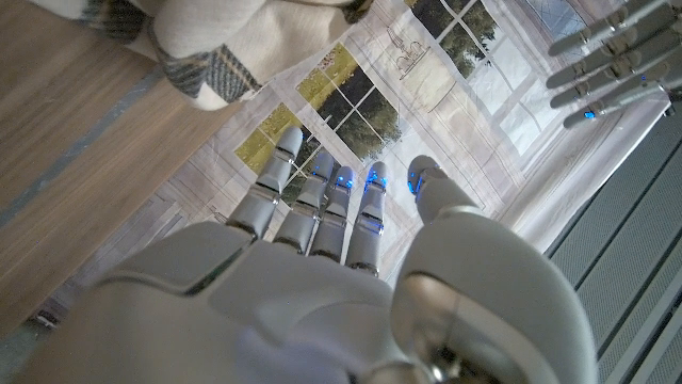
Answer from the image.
the spot at 306,108 depth from viewpoint - 56.0 centimetres
the spot at 444,25 z distance from camera - 60.7 centimetres
the spot at 94,93 depth - 21.9 centimetres
the spot at 356,125 observed depth - 58.2 centimetres
nearer to lens (the spot at 573,242 / the spot at 395,17) - the spot at 395,17
the spot at 337,35 camera range - 24.1 centimetres
